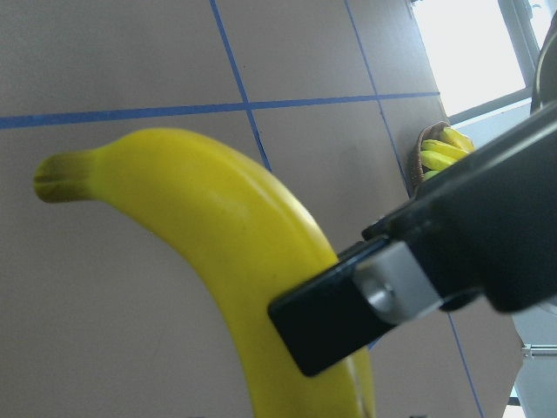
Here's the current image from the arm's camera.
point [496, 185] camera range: 92 mm.
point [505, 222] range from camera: 91 mm.
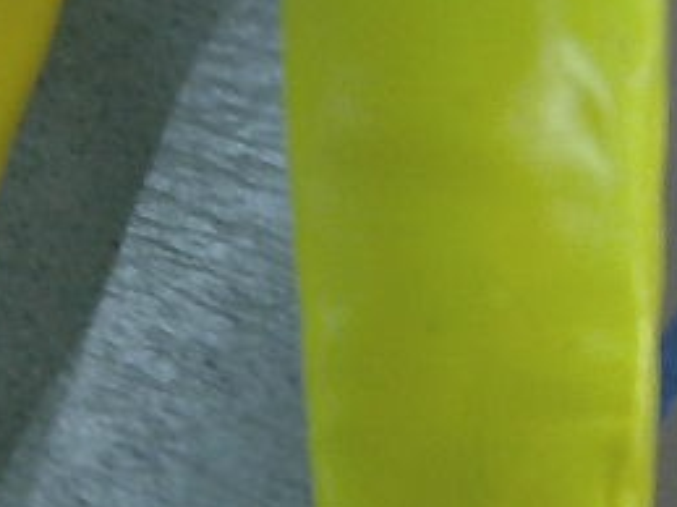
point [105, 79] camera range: 198 mm.
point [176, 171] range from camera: 199 mm.
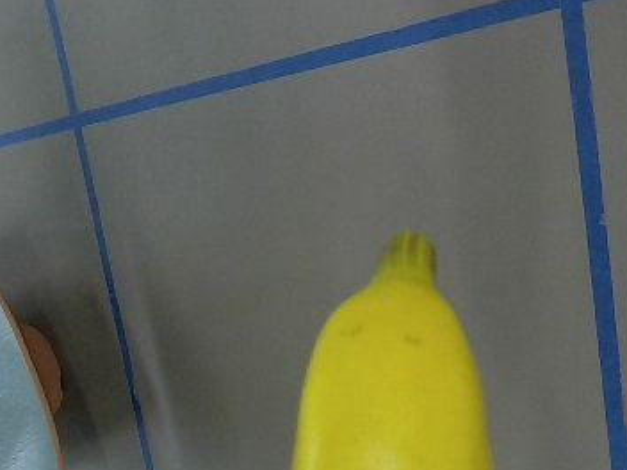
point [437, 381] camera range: 141 mm.
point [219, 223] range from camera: 553 mm.
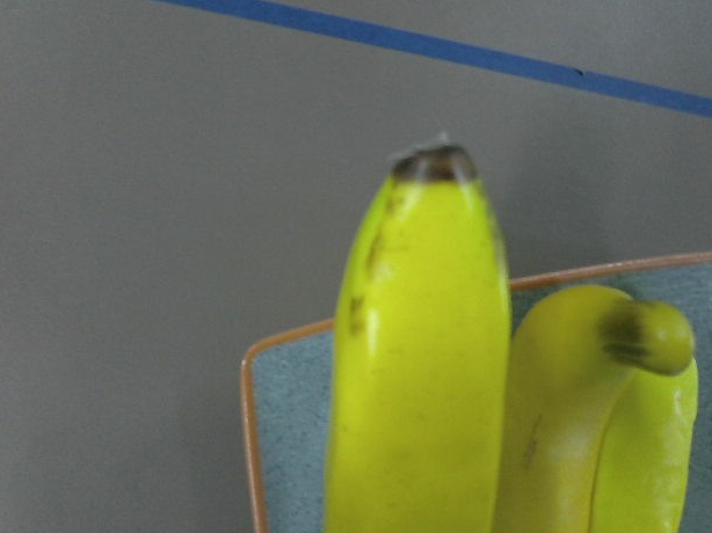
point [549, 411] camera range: 172 mm.
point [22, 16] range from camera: 227 mm.
